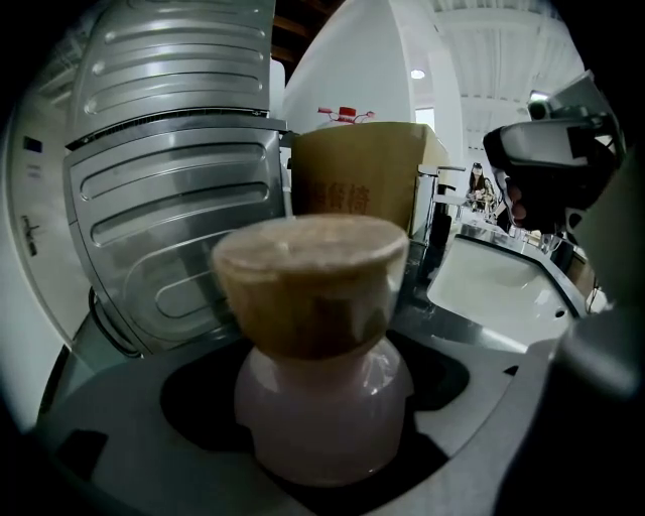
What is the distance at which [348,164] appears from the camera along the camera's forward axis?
0.420 metres

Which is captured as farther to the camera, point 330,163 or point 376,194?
point 330,163

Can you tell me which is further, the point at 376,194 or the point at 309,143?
the point at 309,143

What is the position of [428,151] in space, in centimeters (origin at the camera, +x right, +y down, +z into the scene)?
(27.0, -27.4, 29.2)

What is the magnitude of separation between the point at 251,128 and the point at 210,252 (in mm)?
297

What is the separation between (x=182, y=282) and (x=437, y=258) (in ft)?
1.766

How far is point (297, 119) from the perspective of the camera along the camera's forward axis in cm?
119.1

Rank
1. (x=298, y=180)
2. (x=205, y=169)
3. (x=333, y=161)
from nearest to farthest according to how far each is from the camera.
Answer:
1. (x=205, y=169)
2. (x=333, y=161)
3. (x=298, y=180)

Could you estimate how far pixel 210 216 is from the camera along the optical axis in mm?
277

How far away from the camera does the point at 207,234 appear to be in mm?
283

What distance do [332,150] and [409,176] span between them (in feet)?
0.876

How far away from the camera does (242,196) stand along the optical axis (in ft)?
1.019

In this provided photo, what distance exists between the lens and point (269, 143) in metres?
0.303

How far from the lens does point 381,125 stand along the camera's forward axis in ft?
1.015

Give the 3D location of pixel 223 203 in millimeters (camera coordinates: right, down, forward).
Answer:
(-216, -123, 287)

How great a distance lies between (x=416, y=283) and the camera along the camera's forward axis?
18.6cm

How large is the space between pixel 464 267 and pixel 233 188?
499mm
